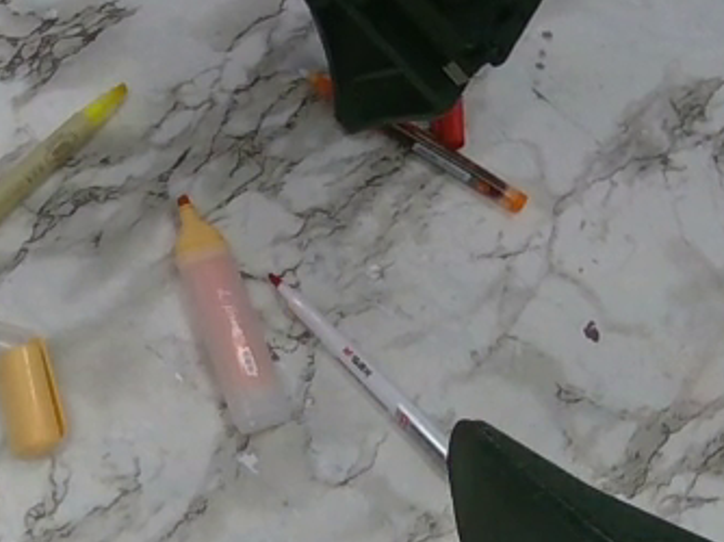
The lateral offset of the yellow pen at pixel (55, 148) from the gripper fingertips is 2.8 inches left.
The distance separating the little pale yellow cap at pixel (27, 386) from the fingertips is 7.2 inches.
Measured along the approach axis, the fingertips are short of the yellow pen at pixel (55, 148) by 8.0 inches.
